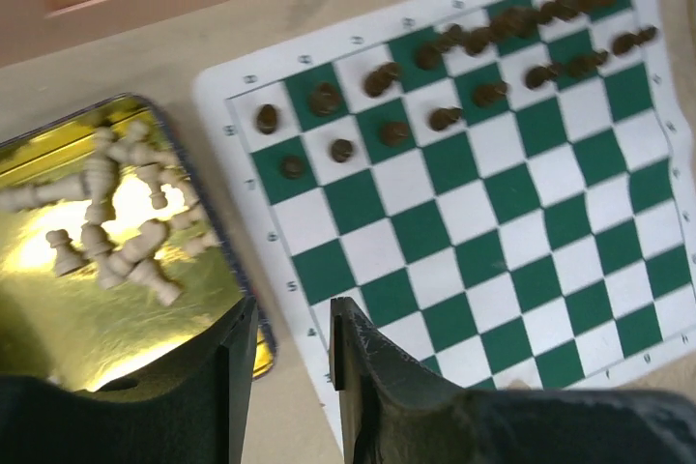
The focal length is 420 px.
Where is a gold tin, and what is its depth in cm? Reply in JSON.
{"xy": [0, 318], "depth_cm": 26.0}
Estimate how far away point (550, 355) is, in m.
0.324
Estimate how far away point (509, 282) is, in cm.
31.0
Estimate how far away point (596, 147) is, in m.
0.306
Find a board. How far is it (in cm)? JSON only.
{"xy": [504, 232], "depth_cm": 30.4}
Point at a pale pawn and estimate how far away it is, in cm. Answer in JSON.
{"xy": [69, 263], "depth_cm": 24.8}
